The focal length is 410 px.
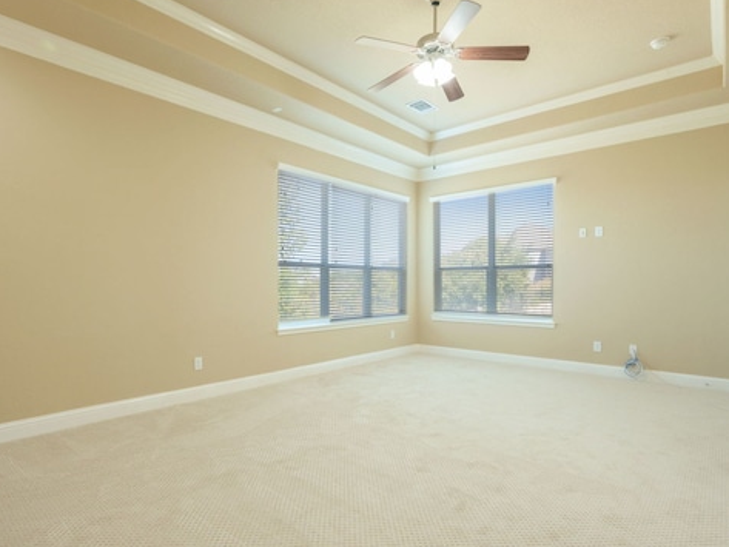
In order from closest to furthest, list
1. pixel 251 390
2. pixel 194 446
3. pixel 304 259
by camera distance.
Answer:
pixel 194 446
pixel 251 390
pixel 304 259

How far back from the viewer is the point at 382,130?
201 inches

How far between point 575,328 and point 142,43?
209 inches

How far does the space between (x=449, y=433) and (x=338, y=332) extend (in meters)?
2.41

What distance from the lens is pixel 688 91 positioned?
4176 millimetres

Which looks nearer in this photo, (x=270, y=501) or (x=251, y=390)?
(x=270, y=501)

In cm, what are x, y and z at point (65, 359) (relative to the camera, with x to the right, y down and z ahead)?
(-225, 65, 289)

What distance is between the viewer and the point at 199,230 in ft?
12.4

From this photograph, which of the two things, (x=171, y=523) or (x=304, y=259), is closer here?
(x=171, y=523)

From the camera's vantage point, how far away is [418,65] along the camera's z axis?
300 cm

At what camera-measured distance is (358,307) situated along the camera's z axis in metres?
5.64

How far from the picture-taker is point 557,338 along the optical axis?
17.5 ft

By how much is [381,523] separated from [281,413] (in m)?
1.70

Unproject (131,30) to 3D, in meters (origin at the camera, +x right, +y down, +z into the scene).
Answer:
(-1.63, -1.70, 2.79)

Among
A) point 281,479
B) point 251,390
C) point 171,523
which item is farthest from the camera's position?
point 251,390

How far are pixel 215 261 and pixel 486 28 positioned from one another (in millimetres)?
3082

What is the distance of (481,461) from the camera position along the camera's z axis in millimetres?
2590

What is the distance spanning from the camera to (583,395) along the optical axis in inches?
164

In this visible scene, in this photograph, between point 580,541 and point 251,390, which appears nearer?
point 580,541

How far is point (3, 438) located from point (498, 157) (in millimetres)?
5965

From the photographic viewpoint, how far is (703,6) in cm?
326

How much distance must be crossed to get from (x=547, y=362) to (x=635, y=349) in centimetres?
94

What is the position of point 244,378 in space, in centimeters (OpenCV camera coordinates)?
(-124, 107, 409)
